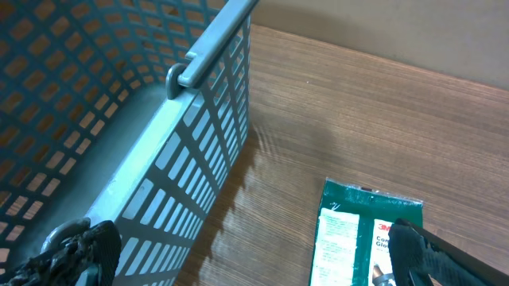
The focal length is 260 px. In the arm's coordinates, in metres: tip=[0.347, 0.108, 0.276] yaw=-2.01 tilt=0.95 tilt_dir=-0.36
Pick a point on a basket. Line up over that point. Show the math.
Basket: pixel (124, 112)
Going straight down, the gripper lands at: (274, 268)
Offset right in the picture ≈ -0.259 m
Offset up in the picture ≈ 0.246 m
Picture right, in the arm's axes = (cos(yaw), sin(yaw)) = (cos(-2.01), sin(-2.01)) = (-0.425, -0.905)
Picture up, in the arm's axes = (-sin(yaw), cos(yaw)) = (0.905, -0.425)
Move = offset right * picture right + offset up * picture up = -0.259 * (-0.425, -0.905) + 0.246 * (0.905, -0.425) = (0.333, 0.130) m
Target = tip + move = (0.347, 0.108) + (0.333, 0.130) = (0.680, 0.238) m
Length of the move = sqrt(0.333^2 + 0.130^2) = 0.357 m
Lined up already (within 0.02 m)? 0.357 >= 0.02, so no
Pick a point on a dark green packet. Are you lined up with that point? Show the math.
Dark green packet: pixel (354, 205)
Going straight down, the gripper lands at: (274, 268)
Offset right in the picture ≈ 0.117 m
Offset up in the picture ≈ 0.083 m
Picture right, in the arm's axes = (cos(yaw), sin(yaw)) = (cos(-2.01), sin(-2.01)) = (-0.425, -0.905)
Picture up, in the arm's axes = (-sin(yaw), cos(yaw)) = (0.905, -0.425)
Move = offset right * picture right + offset up * picture up = 0.117 * (-0.425, -0.905) + 0.083 * (0.905, -0.425) = (0.025, -0.141) m
Target = tip + move = (0.347, 0.108) + (0.025, -0.141) = (0.372, -0.033) m
Length of the move = sqrt(0.025^2 + (-0.141)^2) = 0.143 m
Lined up (within 0.02 m)? 0.143 >= 0.02, so no
